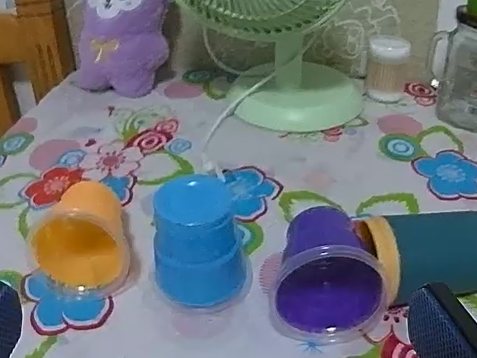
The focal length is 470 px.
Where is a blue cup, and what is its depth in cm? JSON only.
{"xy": [199, 242], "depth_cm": 29.1}
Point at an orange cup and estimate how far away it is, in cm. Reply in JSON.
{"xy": [83, 242], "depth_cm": 36.2}
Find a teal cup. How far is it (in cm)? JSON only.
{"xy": [442, 254], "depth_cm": 28.6}
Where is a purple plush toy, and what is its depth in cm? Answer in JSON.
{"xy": [121, 39], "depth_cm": 59.7}
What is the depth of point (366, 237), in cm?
30.7
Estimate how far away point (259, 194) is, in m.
0.433
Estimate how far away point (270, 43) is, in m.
0.667
